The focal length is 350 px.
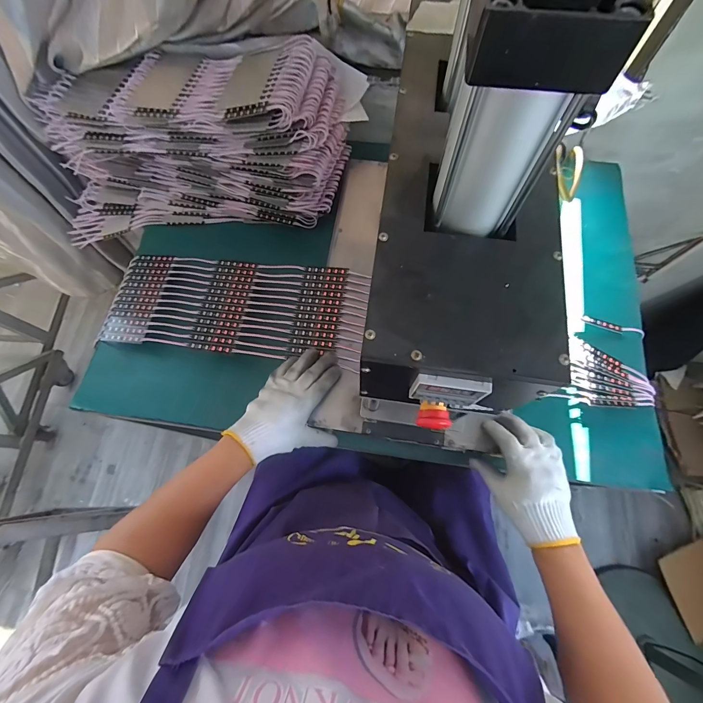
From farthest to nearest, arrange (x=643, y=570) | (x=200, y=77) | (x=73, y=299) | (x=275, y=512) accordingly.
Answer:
(x=73, y=299) → (x=643, y=570) → (x=200, y=77) → (x=275, y=512)

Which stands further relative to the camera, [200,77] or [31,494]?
[31,494]

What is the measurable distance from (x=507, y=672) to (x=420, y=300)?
23.9cm

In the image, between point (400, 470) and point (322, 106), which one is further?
point (400, 470)

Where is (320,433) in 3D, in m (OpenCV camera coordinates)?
(-0.045, 0.118, 0.499)

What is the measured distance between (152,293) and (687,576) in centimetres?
168.5

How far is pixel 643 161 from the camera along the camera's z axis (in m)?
0.765

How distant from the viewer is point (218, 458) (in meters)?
0.423

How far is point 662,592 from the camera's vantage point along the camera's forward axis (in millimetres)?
1039

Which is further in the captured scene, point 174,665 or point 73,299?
point 73,299

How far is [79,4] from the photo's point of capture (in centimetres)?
54.2

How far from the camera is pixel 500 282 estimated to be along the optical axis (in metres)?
0.229

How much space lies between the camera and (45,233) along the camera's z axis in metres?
0.822

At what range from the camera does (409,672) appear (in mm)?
213

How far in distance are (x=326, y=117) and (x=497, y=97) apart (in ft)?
1.501

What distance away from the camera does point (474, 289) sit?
22.9 centimetres

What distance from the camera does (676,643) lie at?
982 mm

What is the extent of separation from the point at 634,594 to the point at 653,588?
57 millimetres

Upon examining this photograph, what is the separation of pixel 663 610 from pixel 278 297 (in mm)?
1422

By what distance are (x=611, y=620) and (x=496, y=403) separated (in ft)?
0.930

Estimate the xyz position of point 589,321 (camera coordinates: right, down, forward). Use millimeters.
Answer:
(405, -51, 588)

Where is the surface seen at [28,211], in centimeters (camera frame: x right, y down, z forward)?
(-72.1, -31.2, 77.0)

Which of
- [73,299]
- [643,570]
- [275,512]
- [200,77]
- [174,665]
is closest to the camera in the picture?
[174,665]
